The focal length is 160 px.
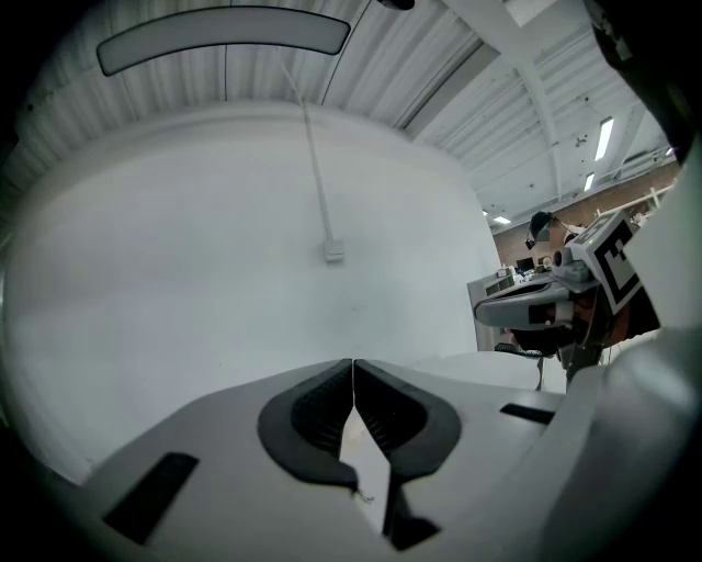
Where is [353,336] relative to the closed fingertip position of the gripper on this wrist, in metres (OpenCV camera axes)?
(0.008, 0.197, 0.595)

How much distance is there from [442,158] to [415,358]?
1.978 metres

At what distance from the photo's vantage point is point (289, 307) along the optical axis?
0.626 meters

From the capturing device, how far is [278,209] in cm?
67.6

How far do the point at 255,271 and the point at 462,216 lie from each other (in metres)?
1.650

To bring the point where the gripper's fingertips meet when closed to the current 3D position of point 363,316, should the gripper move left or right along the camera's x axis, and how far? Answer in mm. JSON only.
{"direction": "right", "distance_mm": 53}

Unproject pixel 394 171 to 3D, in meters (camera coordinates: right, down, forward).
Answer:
(0.313, -0.765, 1.027)

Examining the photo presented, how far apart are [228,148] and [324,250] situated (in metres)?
0.782

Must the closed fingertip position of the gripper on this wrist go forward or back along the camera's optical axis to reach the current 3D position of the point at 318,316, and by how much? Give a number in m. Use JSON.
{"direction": "forward", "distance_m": 0.554}

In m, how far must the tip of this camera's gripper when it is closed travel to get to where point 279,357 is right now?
0.597

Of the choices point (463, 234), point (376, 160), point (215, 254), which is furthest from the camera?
point (463, 234)

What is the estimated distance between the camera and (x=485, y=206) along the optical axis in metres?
2.842

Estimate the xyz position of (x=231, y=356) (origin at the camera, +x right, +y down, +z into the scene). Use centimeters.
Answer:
(-44.0, 28.6, 50.7)

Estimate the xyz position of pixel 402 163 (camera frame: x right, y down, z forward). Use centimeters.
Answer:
(40.1, -90.5, 109.3)

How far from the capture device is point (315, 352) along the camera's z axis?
0.630m

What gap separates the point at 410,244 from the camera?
93.7 centimetres

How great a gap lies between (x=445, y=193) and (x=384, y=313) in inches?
48.86

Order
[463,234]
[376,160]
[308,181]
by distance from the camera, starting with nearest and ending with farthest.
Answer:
[308,181], [376,160], [463,234]

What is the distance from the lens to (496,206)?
2.811m

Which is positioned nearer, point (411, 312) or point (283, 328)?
point (283, 328)

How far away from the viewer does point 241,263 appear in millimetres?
582

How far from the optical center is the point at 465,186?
1.498m

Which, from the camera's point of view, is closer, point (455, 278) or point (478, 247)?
point (455, 278)

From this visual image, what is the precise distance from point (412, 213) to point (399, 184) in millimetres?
227

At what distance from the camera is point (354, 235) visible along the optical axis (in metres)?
0.799

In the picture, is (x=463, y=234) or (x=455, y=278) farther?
(x=463, y=234)

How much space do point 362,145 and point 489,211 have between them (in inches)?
145.82
